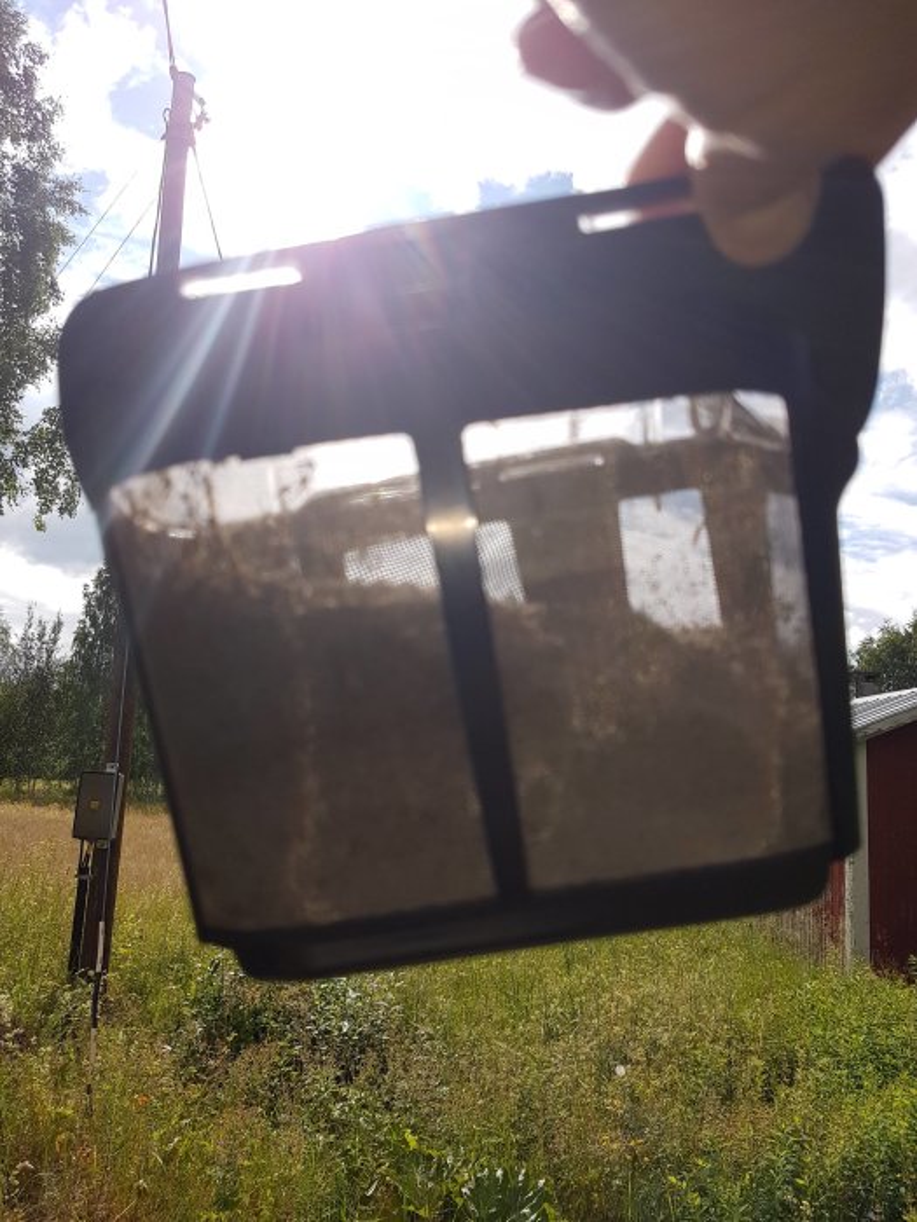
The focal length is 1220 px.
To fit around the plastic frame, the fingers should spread 0.180 metres.
